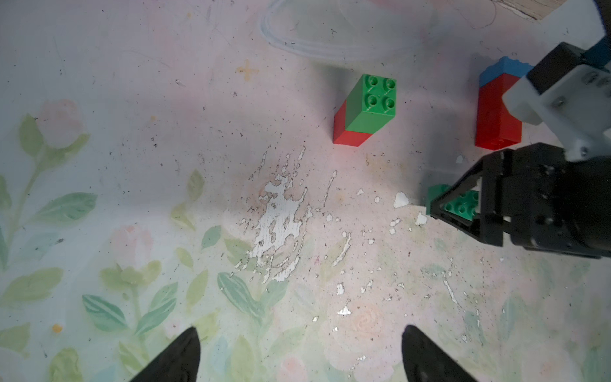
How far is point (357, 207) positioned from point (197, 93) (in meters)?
0.216

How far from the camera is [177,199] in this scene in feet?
0.754

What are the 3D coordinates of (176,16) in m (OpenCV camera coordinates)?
(-0.143, -0.180, 0.252)

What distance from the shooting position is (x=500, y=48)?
328 mm

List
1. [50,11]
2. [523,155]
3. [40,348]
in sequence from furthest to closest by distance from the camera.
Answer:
1. [50,11]
2. [40,348]
3. [523,155]

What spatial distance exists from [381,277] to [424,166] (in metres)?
0.142

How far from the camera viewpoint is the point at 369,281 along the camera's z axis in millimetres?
256

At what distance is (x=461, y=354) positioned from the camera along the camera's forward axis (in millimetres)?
269

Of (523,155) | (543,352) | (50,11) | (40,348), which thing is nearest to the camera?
(523,155)

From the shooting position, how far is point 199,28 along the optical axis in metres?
0.254

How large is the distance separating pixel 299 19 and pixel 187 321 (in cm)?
34.2

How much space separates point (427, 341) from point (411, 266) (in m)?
0.208

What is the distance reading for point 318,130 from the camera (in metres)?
0.266

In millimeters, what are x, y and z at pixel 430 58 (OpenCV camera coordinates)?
(165, -162, 305)

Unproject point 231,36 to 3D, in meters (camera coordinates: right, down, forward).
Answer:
(-0.085, -0.164, 0.260)

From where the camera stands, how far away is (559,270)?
31.1cm

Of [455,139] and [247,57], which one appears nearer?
[247,57]

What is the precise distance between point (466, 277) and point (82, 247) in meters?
0.434

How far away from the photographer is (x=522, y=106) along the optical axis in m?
0.177

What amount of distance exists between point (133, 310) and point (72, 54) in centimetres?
25.2

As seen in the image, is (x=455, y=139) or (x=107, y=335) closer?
(x=107, y=335)

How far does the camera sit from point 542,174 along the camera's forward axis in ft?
0.503

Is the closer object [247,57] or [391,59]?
[247,57]
